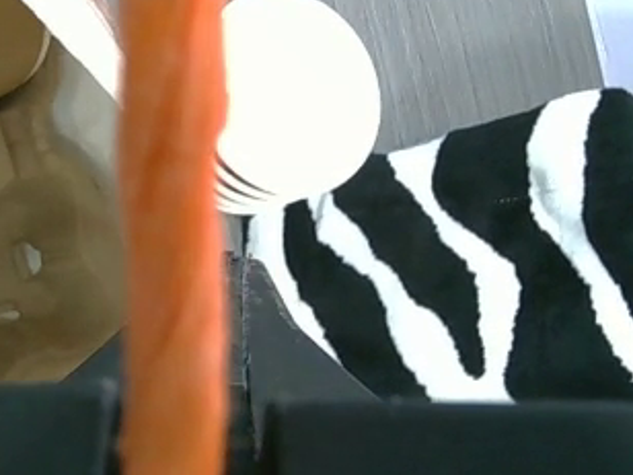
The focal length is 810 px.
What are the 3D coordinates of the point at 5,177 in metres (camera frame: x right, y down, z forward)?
(-0.144, -0.027, 0.358)

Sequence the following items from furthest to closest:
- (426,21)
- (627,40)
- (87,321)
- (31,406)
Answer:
(627,40) → (426,21) → (87,321) → (31,406)

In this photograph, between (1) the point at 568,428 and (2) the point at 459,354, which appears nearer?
(1) the point at 568,428

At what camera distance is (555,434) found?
1.41 inches

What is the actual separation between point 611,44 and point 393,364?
35.2cm

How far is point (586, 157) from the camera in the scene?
16.03 inches

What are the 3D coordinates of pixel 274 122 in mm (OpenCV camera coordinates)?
(-18, -48, 330)

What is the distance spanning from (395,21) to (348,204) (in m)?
0.156

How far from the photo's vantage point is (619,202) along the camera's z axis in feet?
1.313

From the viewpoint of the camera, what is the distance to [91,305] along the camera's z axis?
386 millimetres

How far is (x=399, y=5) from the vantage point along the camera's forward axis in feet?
1.805

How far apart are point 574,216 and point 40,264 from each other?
261 mm

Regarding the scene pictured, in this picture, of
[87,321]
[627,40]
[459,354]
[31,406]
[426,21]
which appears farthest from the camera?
[627,40]

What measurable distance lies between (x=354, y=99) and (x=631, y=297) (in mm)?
163

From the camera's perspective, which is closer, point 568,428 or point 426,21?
point 568,428

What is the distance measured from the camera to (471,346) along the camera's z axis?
1.369ft

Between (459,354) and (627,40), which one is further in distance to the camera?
(627,40)

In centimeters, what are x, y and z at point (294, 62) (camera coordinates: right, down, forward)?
(-0.9, -7.4, 33.7)

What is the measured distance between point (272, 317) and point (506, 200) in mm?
341

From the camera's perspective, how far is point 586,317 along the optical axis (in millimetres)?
401

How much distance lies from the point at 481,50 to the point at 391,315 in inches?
9.48

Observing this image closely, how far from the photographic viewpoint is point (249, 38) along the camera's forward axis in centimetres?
32.7

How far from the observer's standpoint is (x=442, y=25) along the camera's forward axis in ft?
1.865
